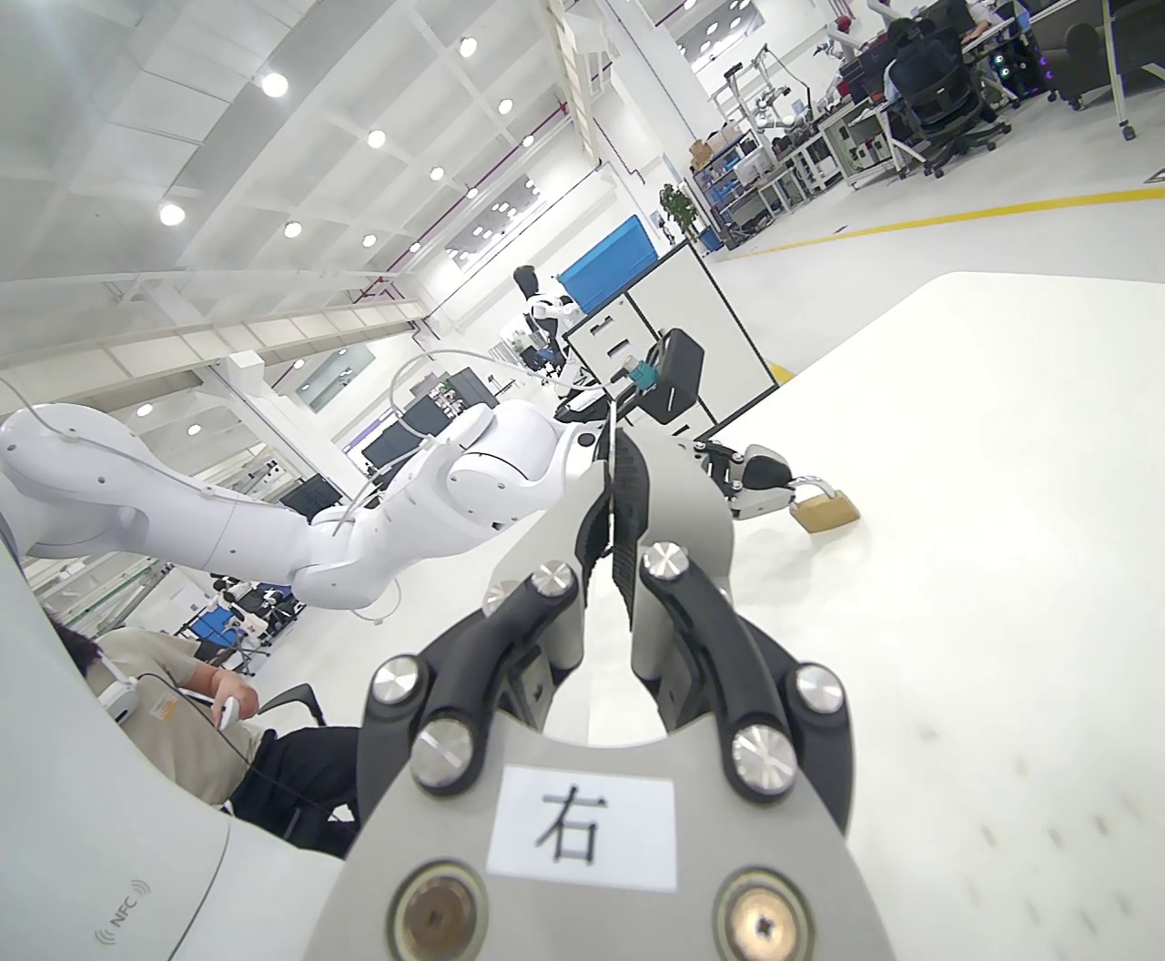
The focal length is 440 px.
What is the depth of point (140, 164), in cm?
264.7
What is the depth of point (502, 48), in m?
4.107
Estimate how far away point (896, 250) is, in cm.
248.9
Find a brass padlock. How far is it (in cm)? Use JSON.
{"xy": [826, 511], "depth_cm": 34.9}
